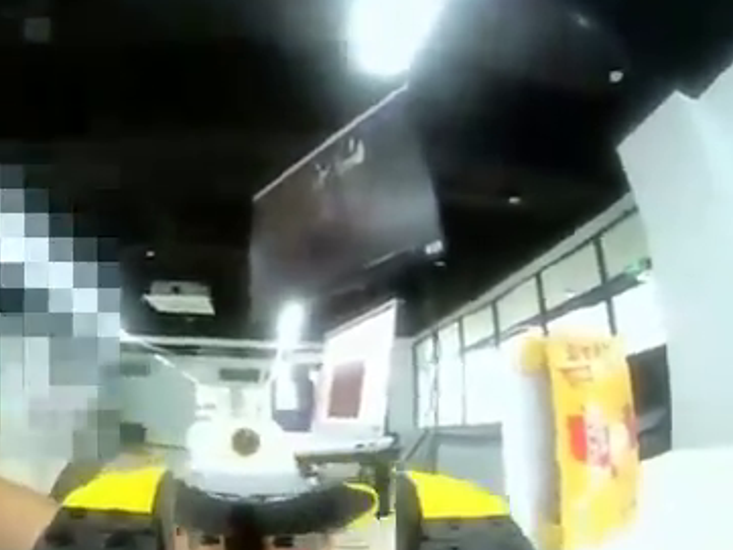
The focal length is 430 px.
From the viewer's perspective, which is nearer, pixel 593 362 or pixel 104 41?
pixel 593 362

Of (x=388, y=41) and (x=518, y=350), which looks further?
(x=388, y=41)

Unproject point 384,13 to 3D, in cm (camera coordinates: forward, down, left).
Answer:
(162.6, -114.5, -12.6)

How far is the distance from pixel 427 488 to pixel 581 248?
4.12 metres

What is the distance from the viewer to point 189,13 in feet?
5.38

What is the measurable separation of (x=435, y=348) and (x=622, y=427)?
200.41 inches

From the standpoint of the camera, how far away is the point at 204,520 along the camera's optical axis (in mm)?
222

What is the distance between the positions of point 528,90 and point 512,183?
91.6cm

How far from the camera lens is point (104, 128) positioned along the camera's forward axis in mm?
2138

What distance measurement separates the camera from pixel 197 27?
172.1 cm

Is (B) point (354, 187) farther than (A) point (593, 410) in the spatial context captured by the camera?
Yes

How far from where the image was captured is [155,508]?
3.12 inches

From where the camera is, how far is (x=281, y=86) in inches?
84.88

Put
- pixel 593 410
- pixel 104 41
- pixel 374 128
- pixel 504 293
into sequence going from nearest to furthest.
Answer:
1. pixel 593 410
2. pixel 374 128
3. pixel 104 41
4. pixel 504 293

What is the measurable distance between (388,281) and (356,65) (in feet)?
5.71

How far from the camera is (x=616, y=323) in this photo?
3186 millimetres

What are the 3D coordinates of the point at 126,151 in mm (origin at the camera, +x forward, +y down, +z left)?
(2345, -811, 1512)

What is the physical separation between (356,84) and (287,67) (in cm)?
39.4

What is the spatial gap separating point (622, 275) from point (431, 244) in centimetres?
322.9

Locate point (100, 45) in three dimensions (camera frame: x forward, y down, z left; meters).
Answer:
(1.638, -1.203, 1.308)

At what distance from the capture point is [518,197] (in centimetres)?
331.1

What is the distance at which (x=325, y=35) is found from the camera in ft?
6.23

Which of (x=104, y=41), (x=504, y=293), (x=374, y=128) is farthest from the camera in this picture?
(x=504, y=293)
